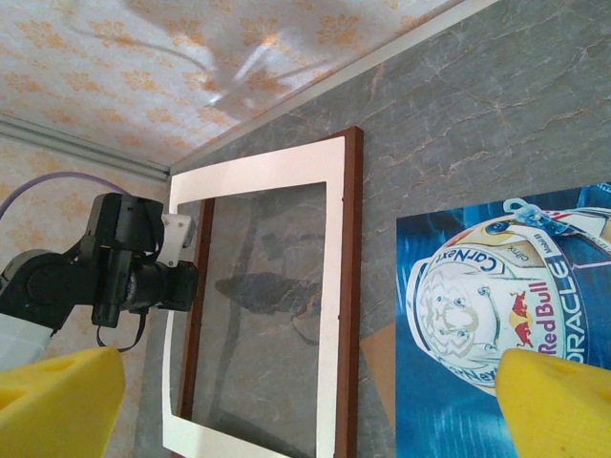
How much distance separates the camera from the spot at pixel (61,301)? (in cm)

34.6cm

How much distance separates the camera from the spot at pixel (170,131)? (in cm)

69.6cm

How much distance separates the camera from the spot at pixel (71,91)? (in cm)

58.5cm

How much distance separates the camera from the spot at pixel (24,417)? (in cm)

6.3cm

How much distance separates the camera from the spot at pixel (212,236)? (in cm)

62.8cm

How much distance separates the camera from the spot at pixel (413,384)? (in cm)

33.1cm

